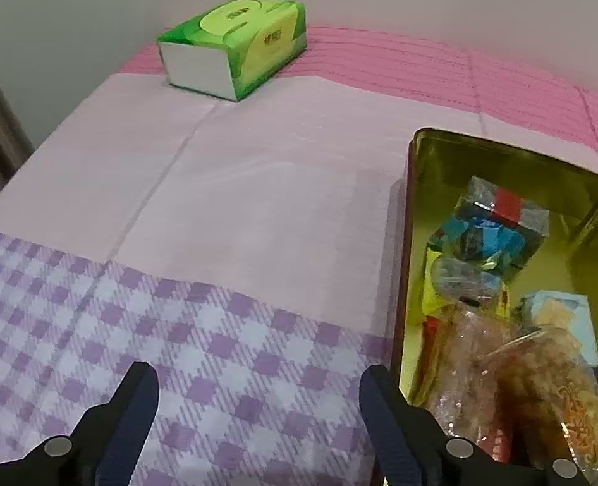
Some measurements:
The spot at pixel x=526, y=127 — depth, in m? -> About 0.321 m
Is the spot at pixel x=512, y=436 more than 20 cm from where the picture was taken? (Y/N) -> N
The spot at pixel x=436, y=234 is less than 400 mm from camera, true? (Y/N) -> Y
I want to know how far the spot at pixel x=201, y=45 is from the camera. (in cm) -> About 30.5 cm
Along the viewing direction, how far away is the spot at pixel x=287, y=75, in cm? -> About 36.4 cm
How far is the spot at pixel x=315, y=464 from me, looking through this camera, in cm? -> About 16.0 cm
